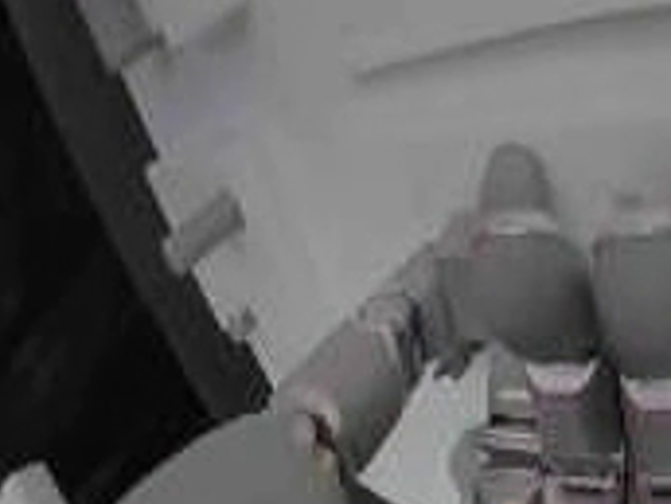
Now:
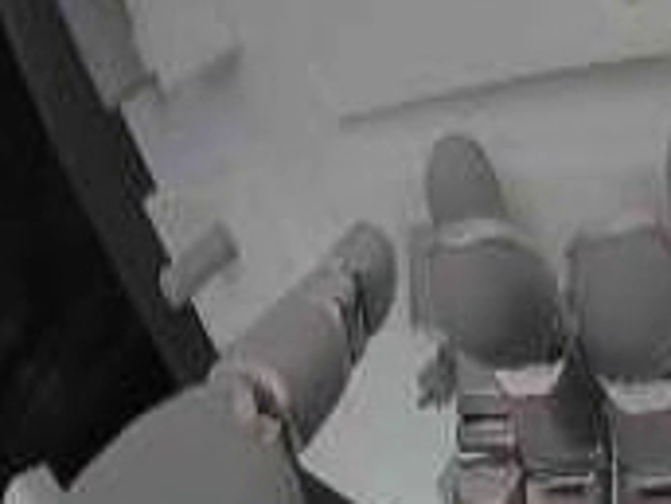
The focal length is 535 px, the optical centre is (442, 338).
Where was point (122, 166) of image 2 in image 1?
[123, 133]
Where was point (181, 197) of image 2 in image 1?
[184, 163]
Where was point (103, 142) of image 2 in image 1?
[104, 109]
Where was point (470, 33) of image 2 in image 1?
out of view
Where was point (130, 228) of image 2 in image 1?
[130, 198]
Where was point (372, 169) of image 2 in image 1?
[390, 128]
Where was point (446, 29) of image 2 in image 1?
out of view
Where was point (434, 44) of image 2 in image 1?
out of view
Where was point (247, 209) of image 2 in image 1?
[256, 173]
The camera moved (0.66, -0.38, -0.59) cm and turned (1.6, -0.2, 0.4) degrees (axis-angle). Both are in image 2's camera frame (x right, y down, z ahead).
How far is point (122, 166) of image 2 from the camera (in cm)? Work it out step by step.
Same point in image 1: (123, 133)
Lens distortion: too large to triangulate
Depth: about 33.0 cm
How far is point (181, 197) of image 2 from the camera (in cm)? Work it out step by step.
Same point in image 1: (184, 163)
Lens distortion: too large to triangulate
Depth: about 26.3 cm
